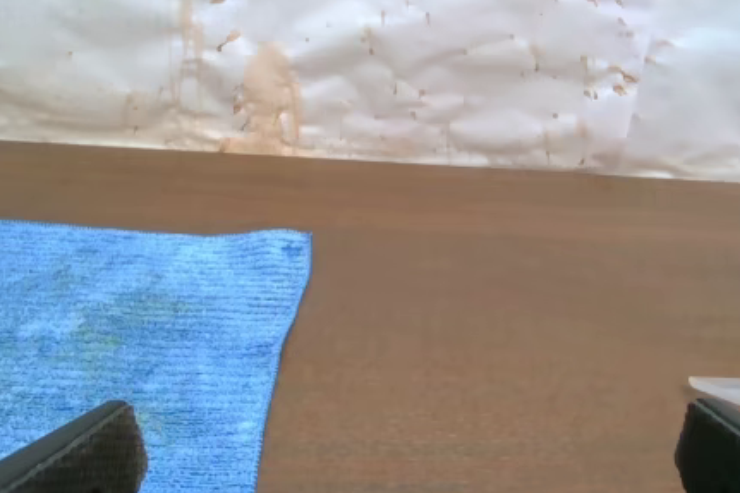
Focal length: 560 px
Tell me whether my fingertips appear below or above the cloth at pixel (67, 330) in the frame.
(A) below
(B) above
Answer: (A) below
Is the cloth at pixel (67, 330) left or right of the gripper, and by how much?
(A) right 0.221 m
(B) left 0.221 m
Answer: (B) left 0.221 m
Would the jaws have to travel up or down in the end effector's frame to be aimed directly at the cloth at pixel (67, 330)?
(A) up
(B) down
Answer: (B) down
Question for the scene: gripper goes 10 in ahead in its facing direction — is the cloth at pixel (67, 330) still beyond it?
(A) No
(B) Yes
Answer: (A) No
